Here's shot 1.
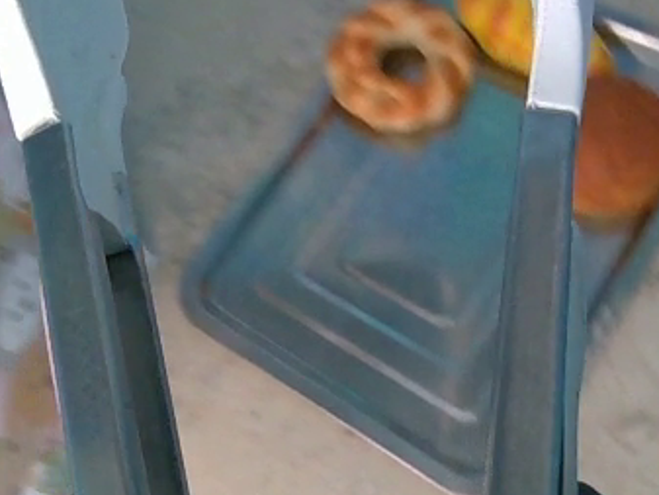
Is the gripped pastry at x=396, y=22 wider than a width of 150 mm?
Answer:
no
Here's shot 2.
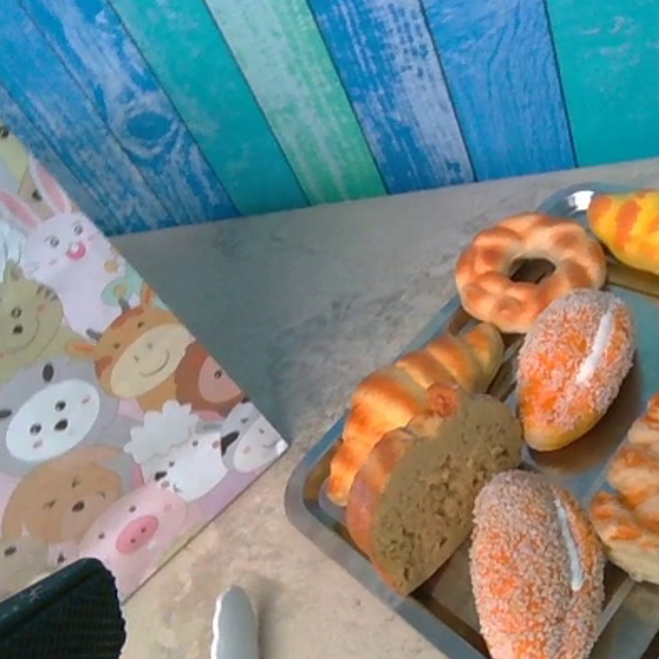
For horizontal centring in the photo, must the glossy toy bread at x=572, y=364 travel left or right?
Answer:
left
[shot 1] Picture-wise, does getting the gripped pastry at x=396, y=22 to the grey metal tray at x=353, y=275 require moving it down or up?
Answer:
down
